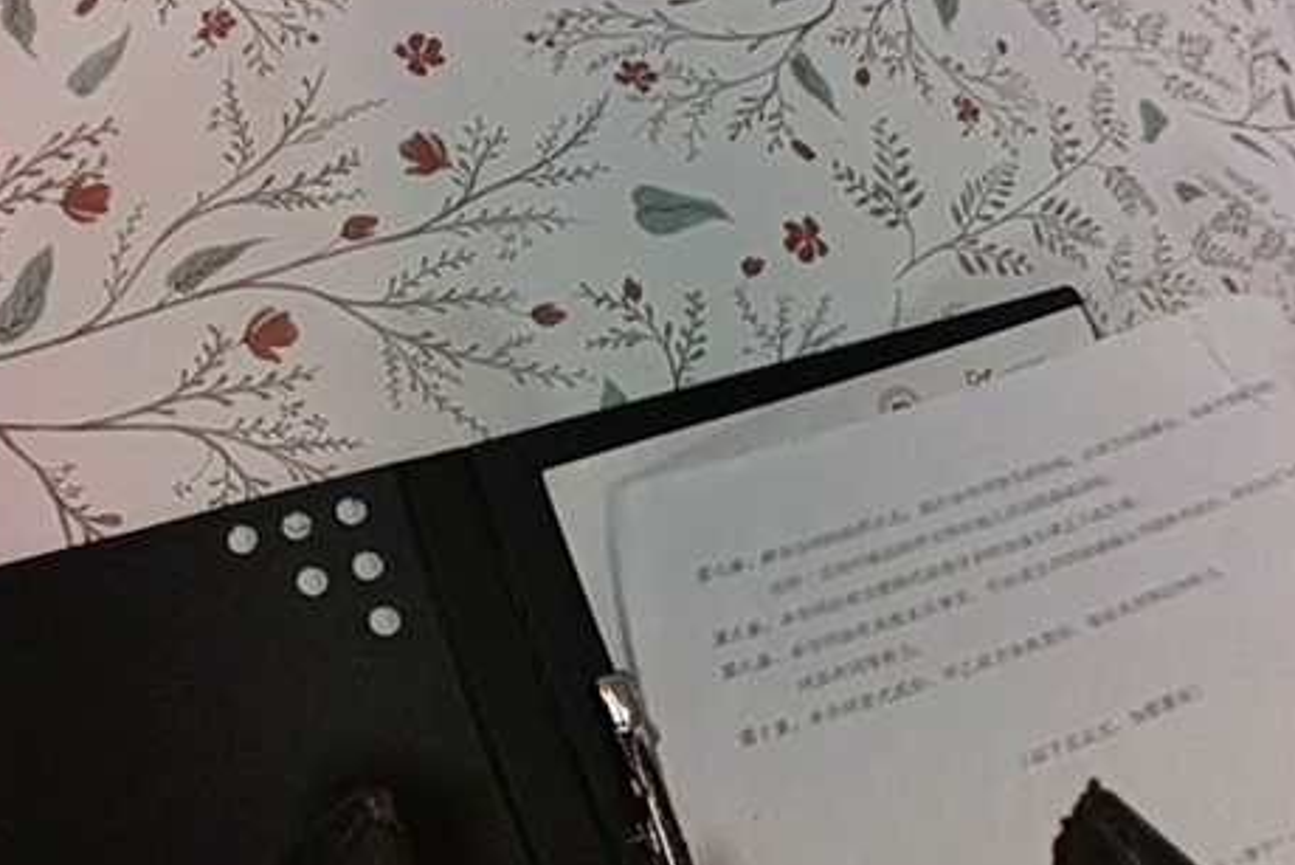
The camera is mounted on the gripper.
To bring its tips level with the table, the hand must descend 6.0 inches.
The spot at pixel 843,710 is 0.8 inches above the table.
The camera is 9.9 inches above the table.
